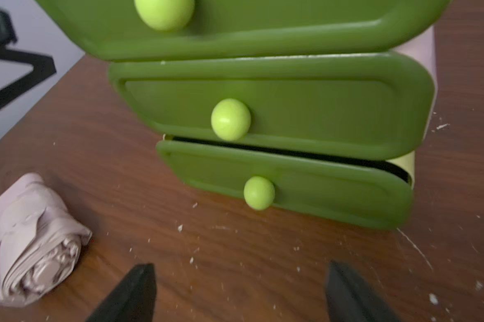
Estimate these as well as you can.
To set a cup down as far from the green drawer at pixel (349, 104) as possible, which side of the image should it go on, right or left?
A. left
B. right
A
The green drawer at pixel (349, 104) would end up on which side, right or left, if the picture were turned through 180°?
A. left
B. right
A
